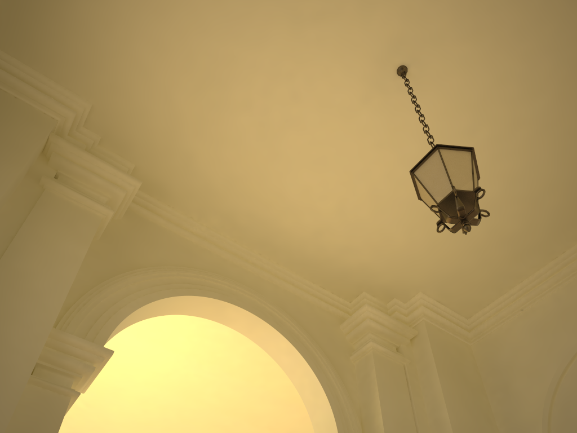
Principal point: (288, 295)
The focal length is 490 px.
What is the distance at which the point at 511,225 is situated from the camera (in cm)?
612

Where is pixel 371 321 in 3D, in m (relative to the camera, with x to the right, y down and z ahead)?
(1.10, 0.35, 6.53)

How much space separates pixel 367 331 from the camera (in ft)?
21.6

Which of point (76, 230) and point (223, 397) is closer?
point (76, 230)

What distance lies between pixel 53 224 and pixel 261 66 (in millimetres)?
2461

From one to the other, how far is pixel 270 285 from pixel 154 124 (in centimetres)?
239

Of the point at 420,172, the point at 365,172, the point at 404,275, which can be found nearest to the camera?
the point at 420,172

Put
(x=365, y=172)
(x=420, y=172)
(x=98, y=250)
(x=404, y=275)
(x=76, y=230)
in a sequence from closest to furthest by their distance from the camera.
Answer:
(x=420, y=172) → (x=76, y=230) → (x=98, y=250) → (x=365, y=172) → (x=404, y=275)

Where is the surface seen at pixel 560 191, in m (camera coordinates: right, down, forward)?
(3.18, -1.21, 5.77)

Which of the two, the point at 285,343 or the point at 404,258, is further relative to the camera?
the point at 404,258

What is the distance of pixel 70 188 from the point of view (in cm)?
480

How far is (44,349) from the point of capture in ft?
12.7

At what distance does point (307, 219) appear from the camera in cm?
607

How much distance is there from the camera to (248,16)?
4479mm

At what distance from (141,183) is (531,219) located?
462 centimetres

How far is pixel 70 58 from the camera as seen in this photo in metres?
4.75

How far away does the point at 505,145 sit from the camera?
5.36 m

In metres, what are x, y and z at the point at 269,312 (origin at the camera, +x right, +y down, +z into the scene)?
(-0.23, 0.20, 6.03)

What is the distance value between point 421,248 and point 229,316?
8.62 ft

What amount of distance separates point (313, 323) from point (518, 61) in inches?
145

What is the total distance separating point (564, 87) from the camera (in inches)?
194

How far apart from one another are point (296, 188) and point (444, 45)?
2.09m

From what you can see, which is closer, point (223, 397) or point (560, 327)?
point (560, 327)
